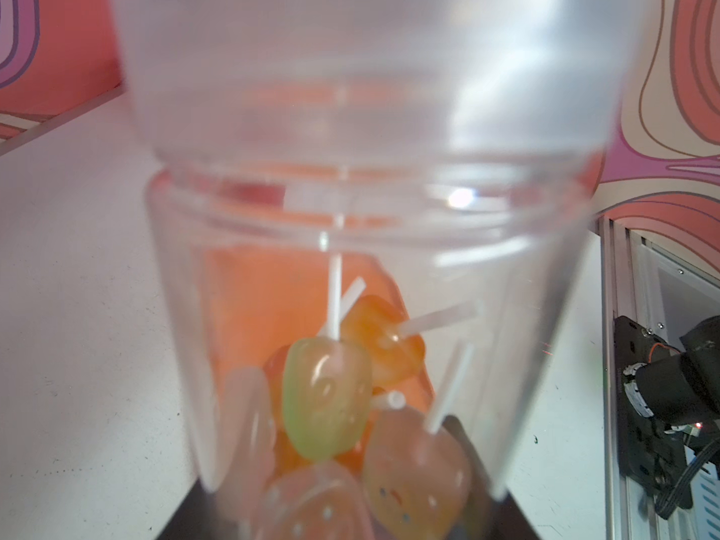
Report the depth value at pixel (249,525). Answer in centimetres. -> 7.1 centimetres from the camera.
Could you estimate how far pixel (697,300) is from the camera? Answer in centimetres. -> Close to 58.6 centimetres.
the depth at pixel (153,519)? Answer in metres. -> Depth: 0.228 metres.
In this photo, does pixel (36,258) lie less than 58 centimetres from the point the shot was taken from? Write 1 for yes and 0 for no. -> 1
